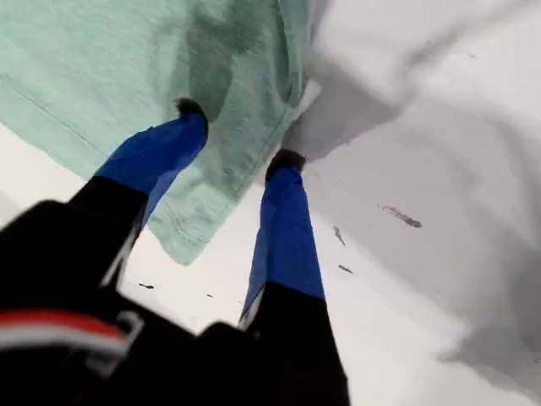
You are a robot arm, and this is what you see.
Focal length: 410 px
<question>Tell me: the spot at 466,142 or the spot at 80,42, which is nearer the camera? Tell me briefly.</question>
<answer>The spot at 466,142, by the look of it.</answer>
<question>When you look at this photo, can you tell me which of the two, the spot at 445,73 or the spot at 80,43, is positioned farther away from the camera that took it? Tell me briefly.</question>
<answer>Looks like the spot at 80,43.</answer>
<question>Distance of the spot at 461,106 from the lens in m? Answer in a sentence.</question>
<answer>The depth is 0.125 meters.</answer>
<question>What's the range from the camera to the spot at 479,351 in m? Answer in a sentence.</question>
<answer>That's 0.178 meters.</answer>
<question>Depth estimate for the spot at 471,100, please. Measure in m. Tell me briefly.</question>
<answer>0.124 meters or so.</answer>
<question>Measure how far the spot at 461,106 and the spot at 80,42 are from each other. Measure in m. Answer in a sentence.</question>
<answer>That's roughly 0.138 meters.</answer>
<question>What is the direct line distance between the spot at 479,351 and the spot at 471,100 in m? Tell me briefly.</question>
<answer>Best guess: 0.112 meters.</answer>
